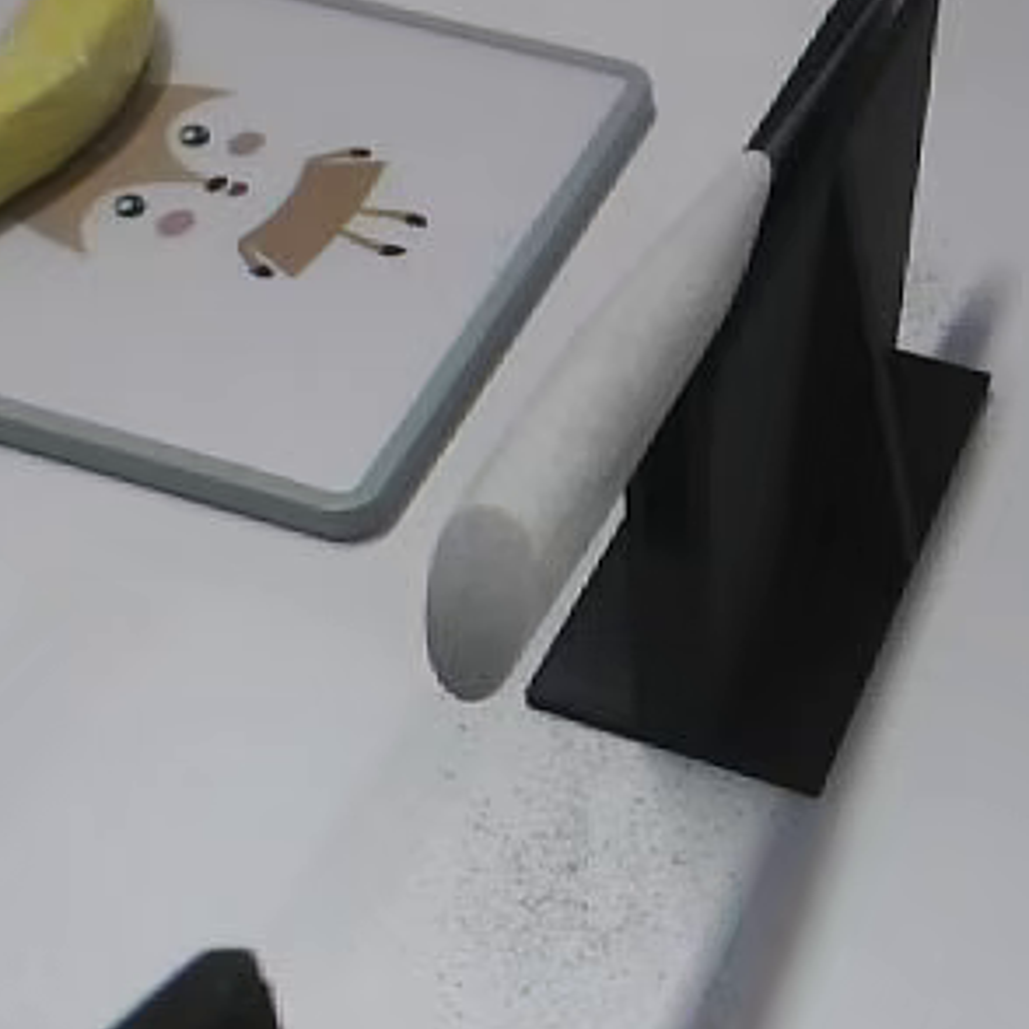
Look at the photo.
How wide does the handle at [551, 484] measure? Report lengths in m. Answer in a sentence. The real width of the handle at [551, 484] is roughly 0.020 m.
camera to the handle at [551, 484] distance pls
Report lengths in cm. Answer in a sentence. The estimated depth of the handle at [551, 484] from the camera is 27.1 cm.
